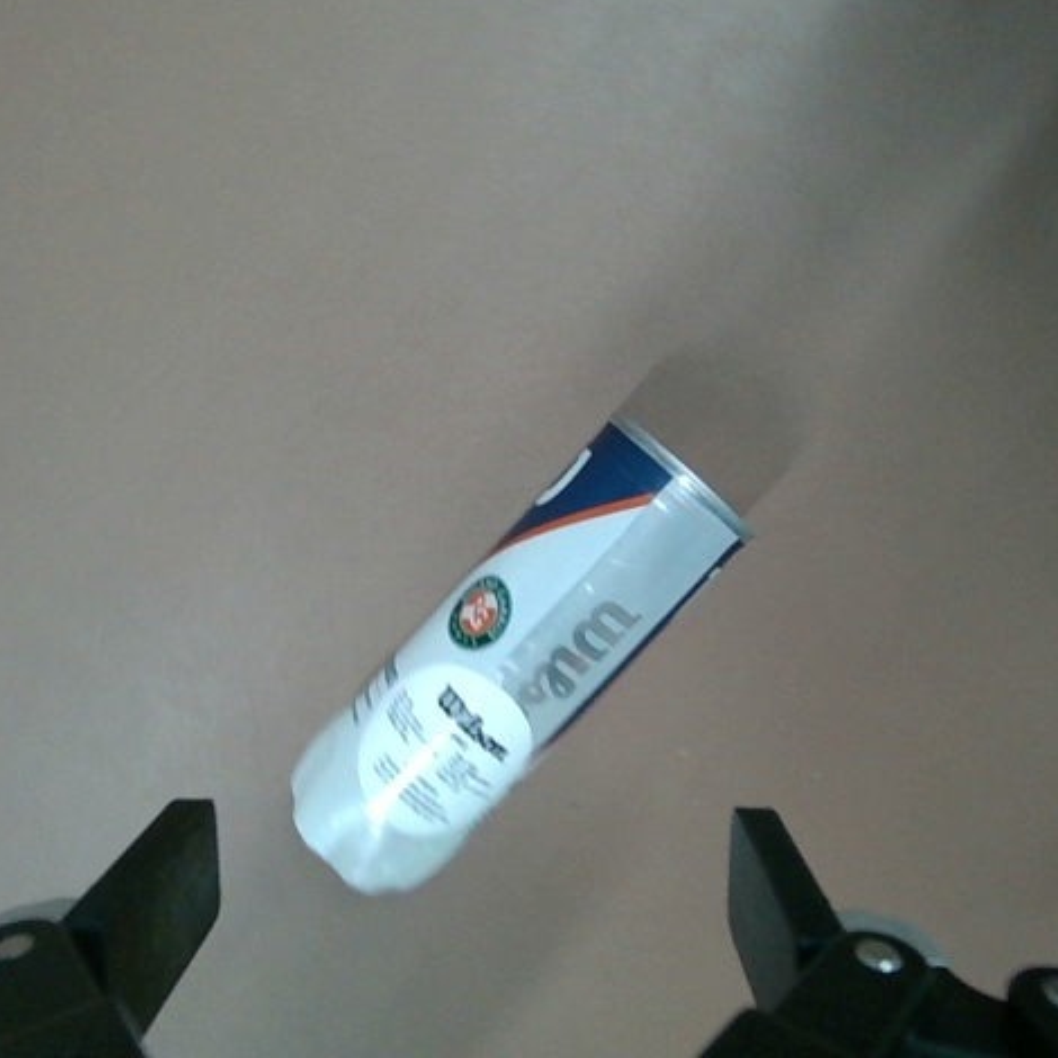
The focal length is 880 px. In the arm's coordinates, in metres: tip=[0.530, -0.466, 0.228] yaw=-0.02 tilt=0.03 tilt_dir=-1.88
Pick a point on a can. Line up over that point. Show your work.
Can: at (512, 689)
Spot straight below the gripper: (505, 645)
Gap right in the picture ≈ 0.002 m
Gap up in the picture ≈ -0.017 m
Picture right, in the arm's axes = (cos(yaw), sin(yaw)) = (cos(-0.02), sin(-0.02)) = (1.000, -0.020)
Picture up, in the arm's axes = (-sin(yaw), cos(yaw)) = (0.020, 1.000)
Move = gap right · picture right + gap up · picture up = 0.002 · (1.000, -0.020) + (-0.017) · (0.020, 1.000) = (0.002, -0.017) m
New position = tip + move = (0.530, -0.466) + (0.002, -0.017) = (0.532, -0.483) m
Distance to move = √(0.002² + (-0.017)²) = 0.017 m
Lined up before the move (within 0.02 m)? 0.017 < 0.02, so yes
